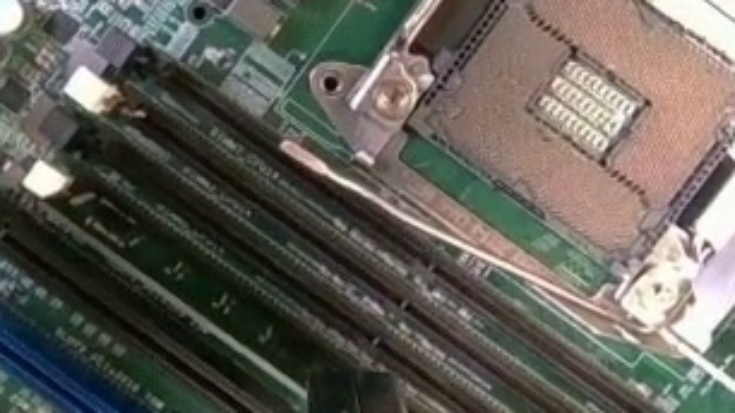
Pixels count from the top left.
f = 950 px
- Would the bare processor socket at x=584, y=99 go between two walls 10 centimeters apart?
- yep
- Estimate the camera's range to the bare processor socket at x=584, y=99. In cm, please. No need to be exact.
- 20 centimeters
